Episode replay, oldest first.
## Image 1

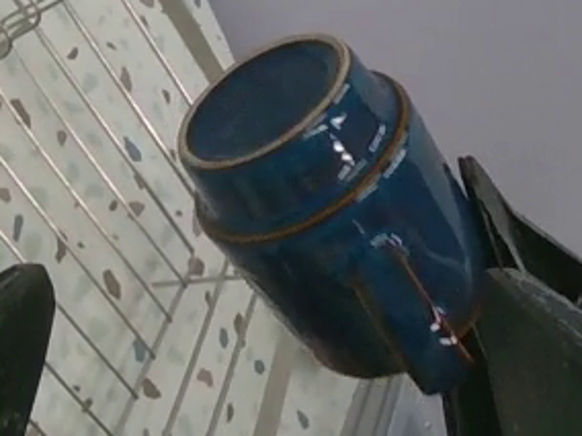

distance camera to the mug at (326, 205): 0.189 m.
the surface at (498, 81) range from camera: 0.734 m.
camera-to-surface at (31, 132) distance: 0.478 m.
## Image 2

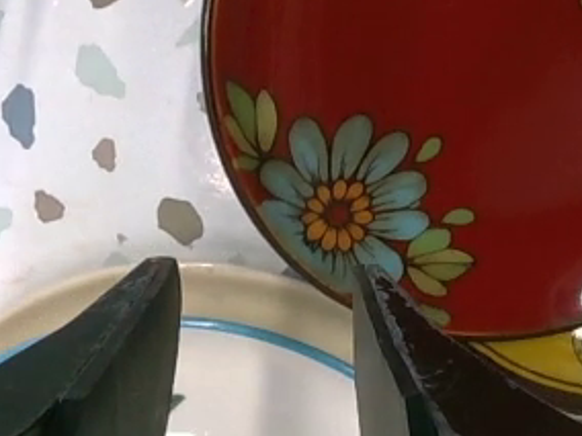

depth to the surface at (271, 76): 0.182 m.
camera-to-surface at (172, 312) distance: 0.141 m.
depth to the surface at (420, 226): 0.208 m.
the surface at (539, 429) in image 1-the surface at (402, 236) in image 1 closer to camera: The surface at (539, 429) in image 1.
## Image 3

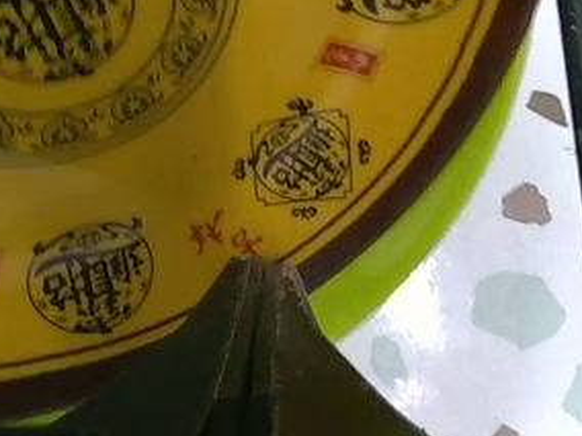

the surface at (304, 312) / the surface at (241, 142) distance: 0.041 m.
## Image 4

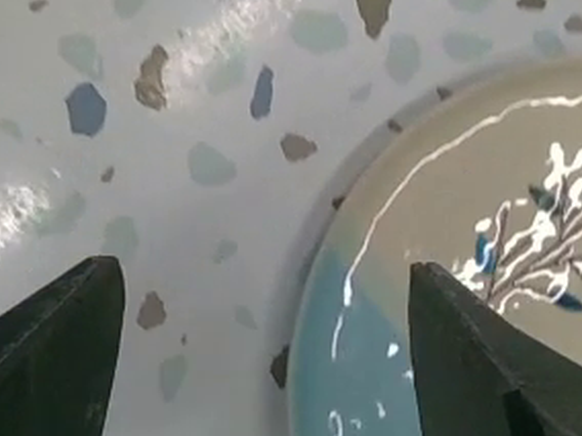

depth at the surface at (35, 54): 0.238 m.
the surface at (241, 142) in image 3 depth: 0.145 m.
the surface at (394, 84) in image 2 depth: 0.194 m.
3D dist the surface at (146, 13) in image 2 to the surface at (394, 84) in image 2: 0.092 m.
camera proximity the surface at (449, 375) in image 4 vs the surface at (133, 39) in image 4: The surface at (449, 375) in image 4.
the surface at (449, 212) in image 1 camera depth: 0.211 m.
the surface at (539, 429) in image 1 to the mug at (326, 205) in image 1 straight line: 0.086 m.
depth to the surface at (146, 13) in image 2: 0.244 m.
